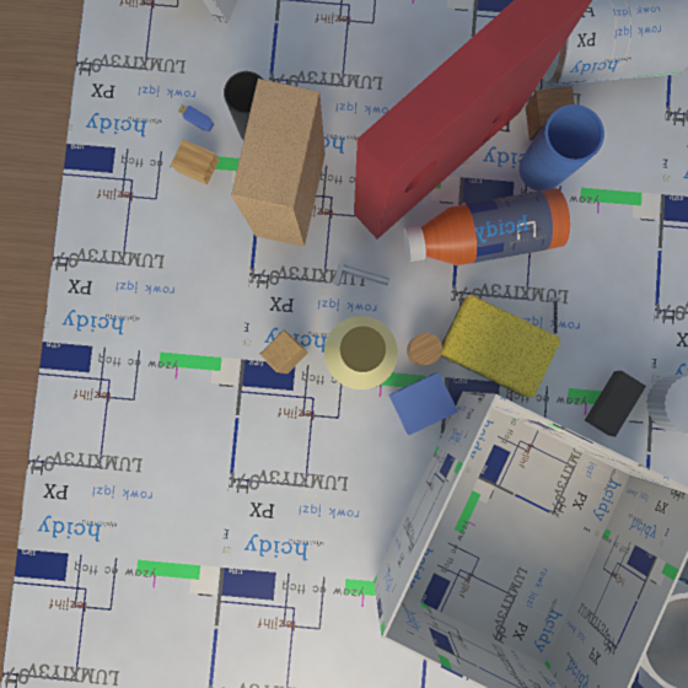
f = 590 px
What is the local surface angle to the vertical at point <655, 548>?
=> Approx. 0°.
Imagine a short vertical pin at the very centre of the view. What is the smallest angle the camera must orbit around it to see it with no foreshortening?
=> Approx. 86°.
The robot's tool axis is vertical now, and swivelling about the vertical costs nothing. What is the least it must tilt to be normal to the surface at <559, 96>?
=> Approx. 0°.
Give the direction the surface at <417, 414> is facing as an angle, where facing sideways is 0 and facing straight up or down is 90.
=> Approx. 90°.
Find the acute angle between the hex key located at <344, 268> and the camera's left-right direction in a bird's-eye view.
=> Approx. 16°.
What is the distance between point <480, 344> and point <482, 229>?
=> Approx. 98 mm.
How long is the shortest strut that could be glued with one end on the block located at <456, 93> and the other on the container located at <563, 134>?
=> Approx. 29 mm.
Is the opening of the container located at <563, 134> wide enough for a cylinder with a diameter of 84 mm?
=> No.
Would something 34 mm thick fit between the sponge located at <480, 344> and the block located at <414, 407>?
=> No.
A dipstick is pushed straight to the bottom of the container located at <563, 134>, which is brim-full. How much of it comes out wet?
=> Approx. 74 mm.
